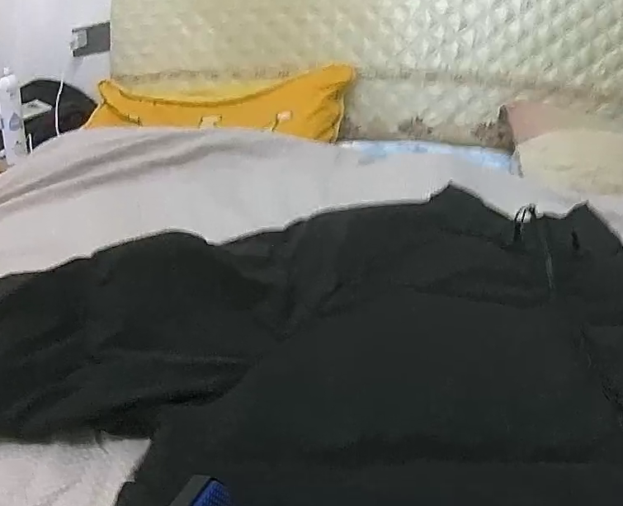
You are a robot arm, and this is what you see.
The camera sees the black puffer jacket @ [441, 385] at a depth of 29.0 centimeters.
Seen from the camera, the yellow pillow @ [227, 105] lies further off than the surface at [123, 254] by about 64.0 centimeters.
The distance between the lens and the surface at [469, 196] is 52.9 centimeters.
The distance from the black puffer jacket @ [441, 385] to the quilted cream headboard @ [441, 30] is 94.8 centimeters.
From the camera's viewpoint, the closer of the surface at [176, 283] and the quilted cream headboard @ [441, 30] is the surface at [176, 283].
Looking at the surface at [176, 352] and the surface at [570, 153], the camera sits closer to the surface at [176, 352].
